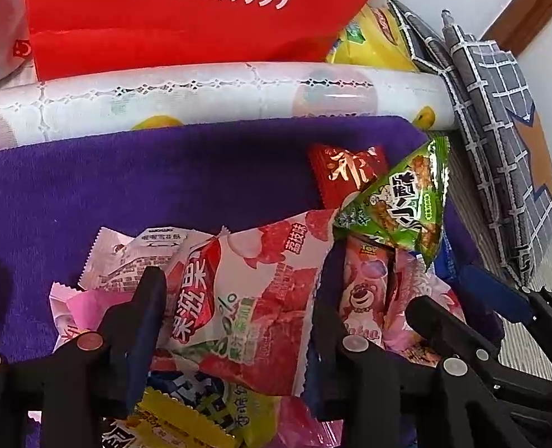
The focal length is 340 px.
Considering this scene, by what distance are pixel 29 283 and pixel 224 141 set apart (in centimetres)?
13.1

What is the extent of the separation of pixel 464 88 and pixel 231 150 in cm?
27.2

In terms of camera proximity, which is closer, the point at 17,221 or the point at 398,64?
the point at 17,221

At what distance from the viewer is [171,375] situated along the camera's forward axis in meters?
0.104

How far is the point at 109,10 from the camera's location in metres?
0.150

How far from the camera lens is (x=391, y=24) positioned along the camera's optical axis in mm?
330

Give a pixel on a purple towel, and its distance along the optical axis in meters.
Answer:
(82,196), 0.160 meters

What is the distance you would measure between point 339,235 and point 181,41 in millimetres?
161

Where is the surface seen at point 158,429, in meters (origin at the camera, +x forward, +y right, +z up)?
(0.093, -0.035, -0.068)

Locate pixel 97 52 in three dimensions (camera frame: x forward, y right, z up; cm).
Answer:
(17.2, -10.8, 10.5)

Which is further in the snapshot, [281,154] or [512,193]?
[512,193]

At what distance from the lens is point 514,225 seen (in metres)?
0.286

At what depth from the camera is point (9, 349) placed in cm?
12.0

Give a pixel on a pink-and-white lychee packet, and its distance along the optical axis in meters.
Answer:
(250,302), 0.101 meters

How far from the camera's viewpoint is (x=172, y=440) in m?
0.092

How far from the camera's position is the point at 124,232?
16.9cm

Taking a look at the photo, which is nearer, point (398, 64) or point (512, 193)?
point (512, 193)

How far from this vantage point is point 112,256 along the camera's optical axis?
15.7 centimetres

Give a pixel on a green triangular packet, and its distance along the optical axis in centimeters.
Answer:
[400,201], 18.3 centimeters

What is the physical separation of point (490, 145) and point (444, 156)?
0.586 feet
